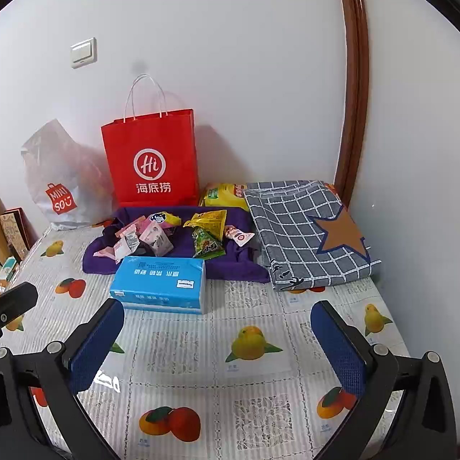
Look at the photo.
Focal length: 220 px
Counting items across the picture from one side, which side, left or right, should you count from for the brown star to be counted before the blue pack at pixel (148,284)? right
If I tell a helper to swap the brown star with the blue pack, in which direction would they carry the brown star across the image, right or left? left
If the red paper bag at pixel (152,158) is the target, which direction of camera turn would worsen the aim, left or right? right
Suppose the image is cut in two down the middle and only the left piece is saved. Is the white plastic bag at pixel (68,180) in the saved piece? yes
